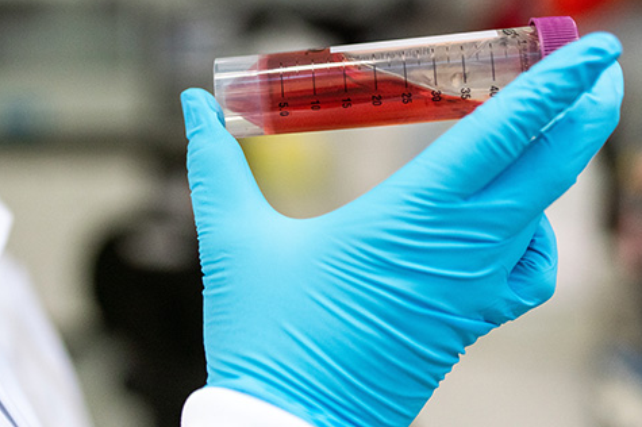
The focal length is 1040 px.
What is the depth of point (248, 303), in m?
0.283
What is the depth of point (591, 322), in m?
0.574
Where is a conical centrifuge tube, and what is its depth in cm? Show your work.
Location: (379, 80)
Edges: (222, 104), (576, 37)
Size in the image = √((576 − 222)² + (104 − 37)²) = 360 px
Real size ≈ 11.0 cm
Distance from the camera = focal length × real size ÷ size in the image = 1040 × 11.0 ÷ 360 = 31.8 cm
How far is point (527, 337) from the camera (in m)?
0.562
